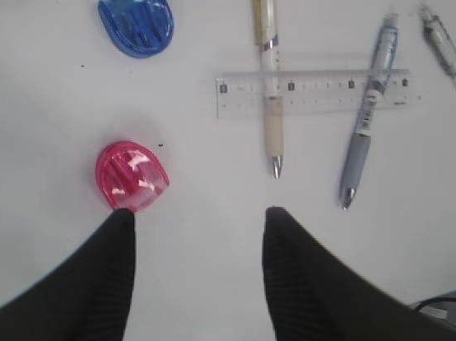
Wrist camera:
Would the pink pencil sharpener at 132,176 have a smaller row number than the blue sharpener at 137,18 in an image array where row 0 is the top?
no
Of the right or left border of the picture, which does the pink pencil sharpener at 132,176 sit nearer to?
left
